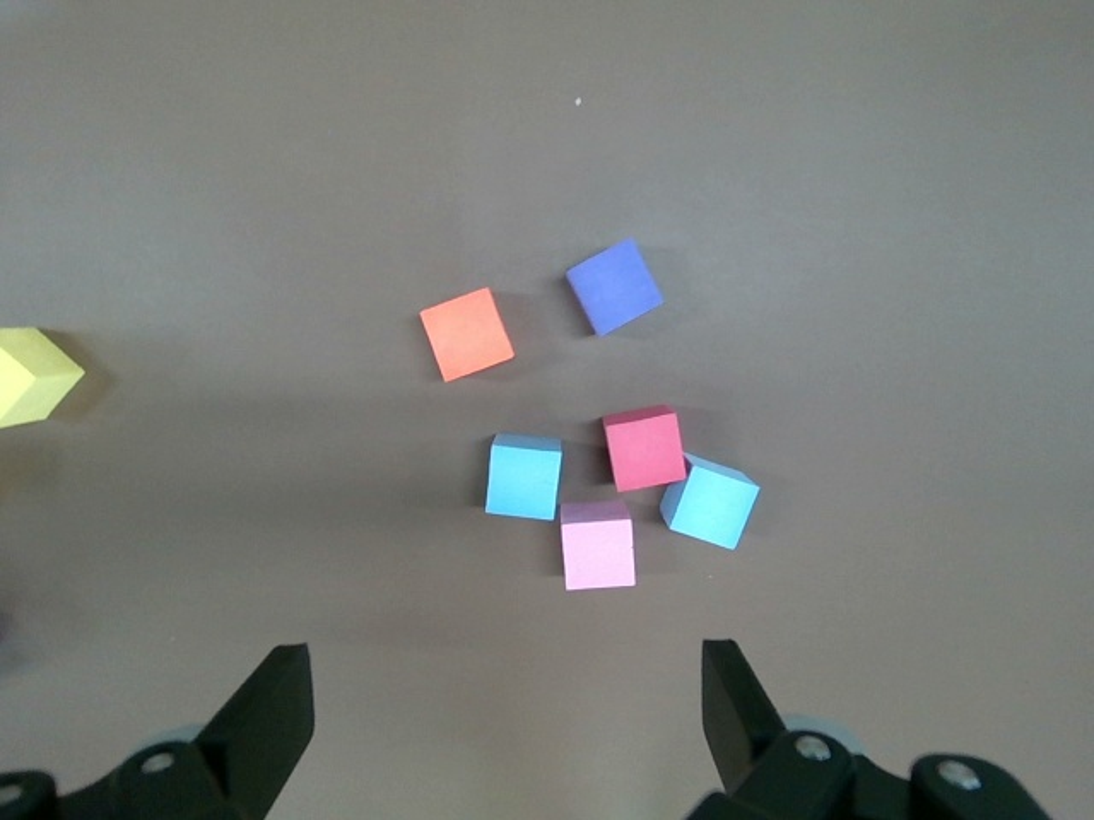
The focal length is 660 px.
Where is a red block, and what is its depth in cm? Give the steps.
Position in the image: (643, 436)
Edge pixels: (609, 454), (681, 441)
Span in pixels = √((681 − 609)² + (454 − 441)²) = 73 px
Physical span ≈ 6.2 cm
Depth = focal length × physical span ÷ span in pixels = 660 × 6.2 ÷ 73 = 56.1 cm
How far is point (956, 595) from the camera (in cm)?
62.9
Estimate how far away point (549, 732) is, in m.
0.659
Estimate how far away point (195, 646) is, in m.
0.650
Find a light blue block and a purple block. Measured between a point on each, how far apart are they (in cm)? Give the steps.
Light blue block: at (525, 462), depth ≈ 55.7 cm
Purple block: at (599, 533), depth ≈ 56.7 cm
Gap in the image plane ≈ 8.8 cm
Depth gap = 56.7 − 55.7 = 1.0 cm
Total distance = √(gap in the image plane² + depth gap²) = √(8.8² + 1.0²) = 8.9 cm
